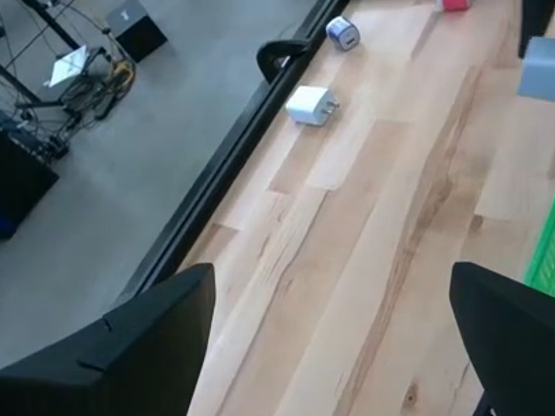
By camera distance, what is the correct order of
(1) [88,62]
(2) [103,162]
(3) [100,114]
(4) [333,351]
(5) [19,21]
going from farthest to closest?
1. (5) [19,21]
2. (1) [88,62]
3. (3) [100,114]
4. (2) [103,162]
5. (4) [333,351]

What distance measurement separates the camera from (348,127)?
1.603ft

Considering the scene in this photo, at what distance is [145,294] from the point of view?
86 mm

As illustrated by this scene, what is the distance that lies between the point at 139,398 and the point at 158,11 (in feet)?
13.04

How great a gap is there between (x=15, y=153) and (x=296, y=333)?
255.8 cm

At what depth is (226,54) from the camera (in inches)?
104.79

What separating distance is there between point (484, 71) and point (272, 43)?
275 millimetres

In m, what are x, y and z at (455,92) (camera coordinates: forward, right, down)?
(0.446, 0.183, -0.119)

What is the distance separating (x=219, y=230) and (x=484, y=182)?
272 millimetres

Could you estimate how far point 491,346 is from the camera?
0.286ft

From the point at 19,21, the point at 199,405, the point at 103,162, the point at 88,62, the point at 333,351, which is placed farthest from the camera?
the point at 19,21

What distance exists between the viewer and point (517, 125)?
0.39 m

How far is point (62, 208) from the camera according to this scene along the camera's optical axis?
8.163 ft

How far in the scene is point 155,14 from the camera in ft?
11.76

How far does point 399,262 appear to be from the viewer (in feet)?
1.21

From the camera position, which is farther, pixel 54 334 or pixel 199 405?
pixel 54 334

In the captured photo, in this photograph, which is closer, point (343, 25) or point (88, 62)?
point (343, 25)

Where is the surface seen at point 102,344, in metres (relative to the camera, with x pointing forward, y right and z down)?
(0.066, -0.026, 0.020)

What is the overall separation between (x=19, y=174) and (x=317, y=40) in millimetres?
2401

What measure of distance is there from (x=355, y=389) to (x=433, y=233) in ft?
0.46

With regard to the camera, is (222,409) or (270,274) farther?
(270,274)

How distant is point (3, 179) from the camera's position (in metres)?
2.43

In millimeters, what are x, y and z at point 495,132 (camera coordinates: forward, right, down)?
(397, 200, -70)
